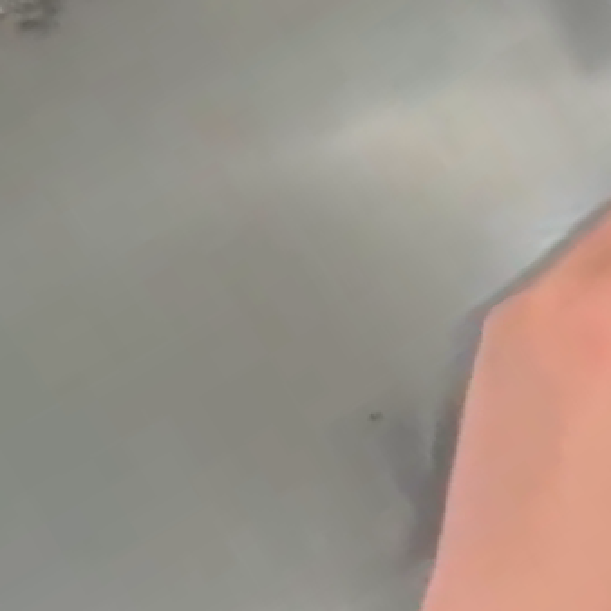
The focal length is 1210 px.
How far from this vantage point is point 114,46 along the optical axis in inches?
17.02

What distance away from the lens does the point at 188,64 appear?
44.4 cm

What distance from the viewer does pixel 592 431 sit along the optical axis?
0.604 feet

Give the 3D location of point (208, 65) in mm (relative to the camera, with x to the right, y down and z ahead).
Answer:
(-36, -89, 447)

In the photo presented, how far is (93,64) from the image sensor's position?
429 millimetres

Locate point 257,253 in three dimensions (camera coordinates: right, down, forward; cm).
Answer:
(-1.8, -2.0, 46.0)

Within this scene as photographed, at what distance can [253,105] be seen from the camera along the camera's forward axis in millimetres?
454

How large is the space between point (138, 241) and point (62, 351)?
0.151 feet

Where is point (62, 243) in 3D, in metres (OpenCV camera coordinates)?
(-0.082, -0.022, 0.426)

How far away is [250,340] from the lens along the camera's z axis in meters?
0.459

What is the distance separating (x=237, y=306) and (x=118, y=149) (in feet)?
0.237

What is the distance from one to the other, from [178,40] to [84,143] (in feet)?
0.168

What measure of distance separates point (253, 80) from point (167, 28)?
0.038 m

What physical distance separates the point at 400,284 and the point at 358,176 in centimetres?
4.6

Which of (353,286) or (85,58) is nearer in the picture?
(85,58)

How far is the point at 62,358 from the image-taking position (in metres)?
0.429

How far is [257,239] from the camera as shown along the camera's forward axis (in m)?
0.459

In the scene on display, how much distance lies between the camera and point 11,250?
1.361 feet

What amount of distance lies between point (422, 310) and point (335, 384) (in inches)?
1.78

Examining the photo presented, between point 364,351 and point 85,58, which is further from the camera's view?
point 364,351
